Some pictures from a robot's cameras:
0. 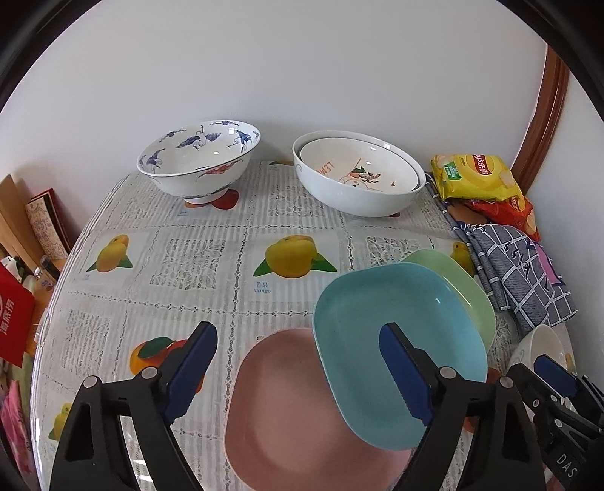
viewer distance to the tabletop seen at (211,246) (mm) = 261
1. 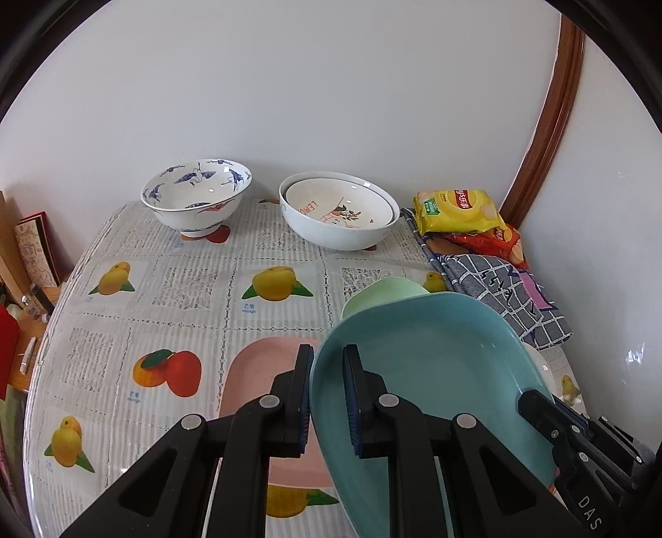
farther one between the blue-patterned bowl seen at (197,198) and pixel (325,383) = blue-patterned bowl seen at (197,198)
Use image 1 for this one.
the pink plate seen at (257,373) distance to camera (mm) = 230
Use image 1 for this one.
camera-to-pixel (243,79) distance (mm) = 306
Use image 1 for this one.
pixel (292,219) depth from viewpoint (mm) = 346
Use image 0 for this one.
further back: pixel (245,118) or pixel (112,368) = pixel (245,118)
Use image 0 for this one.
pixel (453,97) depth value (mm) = 295
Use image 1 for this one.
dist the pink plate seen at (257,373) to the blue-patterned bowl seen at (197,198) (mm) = 335
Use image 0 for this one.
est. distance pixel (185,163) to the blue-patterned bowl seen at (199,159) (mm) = 25
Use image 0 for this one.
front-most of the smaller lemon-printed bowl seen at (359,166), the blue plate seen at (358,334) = blue plate
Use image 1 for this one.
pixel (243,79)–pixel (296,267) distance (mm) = 341
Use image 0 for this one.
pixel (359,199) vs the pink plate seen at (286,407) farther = pixel (359,199)
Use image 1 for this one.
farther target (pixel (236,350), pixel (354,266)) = pixel (354,266)
